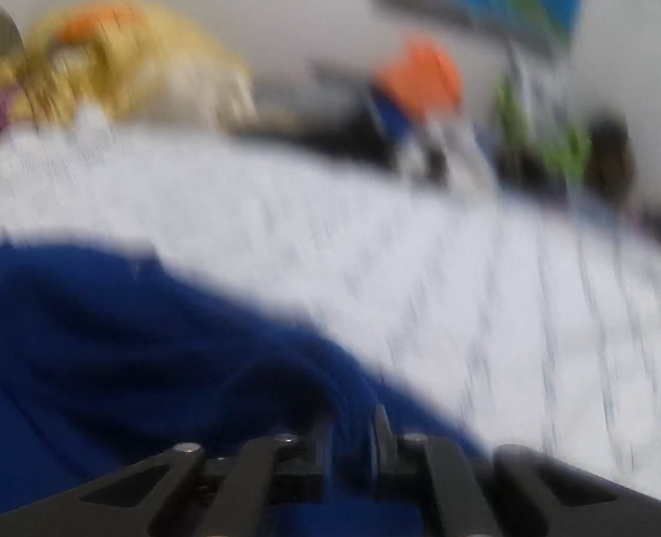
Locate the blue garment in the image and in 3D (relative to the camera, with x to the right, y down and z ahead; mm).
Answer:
(74, 365), at (-162, 57, 246)

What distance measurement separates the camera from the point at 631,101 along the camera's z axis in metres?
2.227

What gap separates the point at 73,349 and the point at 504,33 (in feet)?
8.408

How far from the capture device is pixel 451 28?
209.6 cm

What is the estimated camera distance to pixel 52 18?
0.843m

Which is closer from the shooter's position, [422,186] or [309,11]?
[422,186]

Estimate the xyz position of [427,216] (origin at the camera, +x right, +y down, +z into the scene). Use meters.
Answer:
(0.138, -0.076, 0.630)

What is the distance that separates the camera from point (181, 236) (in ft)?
1.529

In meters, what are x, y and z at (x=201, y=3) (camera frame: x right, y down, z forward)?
(-0.642, -1.319, 1.884)

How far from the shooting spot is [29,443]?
21.0 cm

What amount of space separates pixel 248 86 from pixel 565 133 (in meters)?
1.988

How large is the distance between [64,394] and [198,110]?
2.265 feet

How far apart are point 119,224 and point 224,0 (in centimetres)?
193.6

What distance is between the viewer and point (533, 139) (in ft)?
7.010

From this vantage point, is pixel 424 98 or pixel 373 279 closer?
pixel 373 279

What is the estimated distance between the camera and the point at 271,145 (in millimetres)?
812

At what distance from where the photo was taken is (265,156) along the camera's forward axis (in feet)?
2.475

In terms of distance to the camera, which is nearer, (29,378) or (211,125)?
(29,378)
